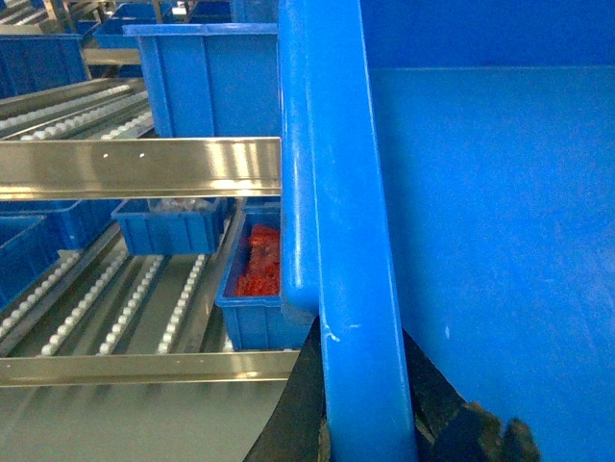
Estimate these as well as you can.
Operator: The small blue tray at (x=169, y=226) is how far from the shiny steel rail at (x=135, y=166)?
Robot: Approximately 75.3 centimeters.
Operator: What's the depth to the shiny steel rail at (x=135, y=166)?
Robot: Approximately 62.9 centimeters.
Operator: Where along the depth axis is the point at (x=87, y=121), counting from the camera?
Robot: Approximately 101.0 centimeters.
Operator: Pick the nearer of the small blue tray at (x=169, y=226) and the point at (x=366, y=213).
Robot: The point at (x=366, y=213).
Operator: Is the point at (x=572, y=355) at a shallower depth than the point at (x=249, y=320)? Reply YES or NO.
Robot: YES.
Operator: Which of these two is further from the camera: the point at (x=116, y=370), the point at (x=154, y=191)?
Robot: The point at (x=116, y=370).
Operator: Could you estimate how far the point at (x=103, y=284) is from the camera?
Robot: Approximately 124.4 centimeters.
